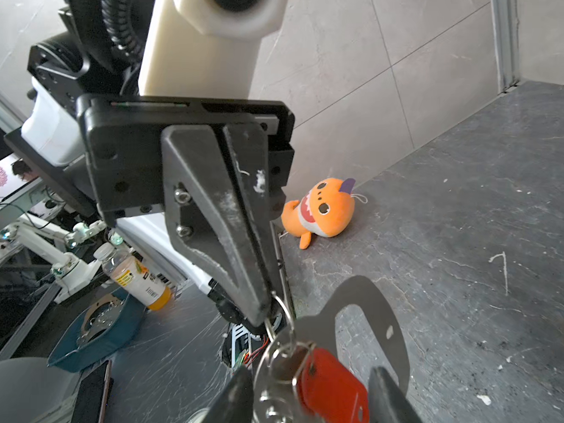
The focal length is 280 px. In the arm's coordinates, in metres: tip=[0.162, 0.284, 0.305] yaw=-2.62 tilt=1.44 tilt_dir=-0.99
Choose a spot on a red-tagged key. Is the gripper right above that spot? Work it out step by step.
Red-tagged key: at (335, 396)
Spot straight below the gripper: (331, 406)
Offset right in the image ≈ 0.001 m
Offset up in the image ≈ 0.003 m
Image right, in the arm's axes = (cos(yaw), sin(yaw)) = (cos(-2.62), sin(-2.62)) = (-0.867, -0.498)
Image up, in the arm's axes = (-sin(yaw), cos(yaw)) = (0.498, -0.867)
Move = offset right · image right + offset up · image up = 0.001 · (-0.867, -0.498) + 0.003 · (0.498, -0.867) = (0.001, -0.003) m
New position = tip + move = (0.162, 0.284) + (0.001, -0.003) = (0.163, 0.281) m
Distance to move = √(0.001² + (-0.003)²) = 0.003 m
Lined up (within 0.02 m)? 0.003 < 0.02, so yes
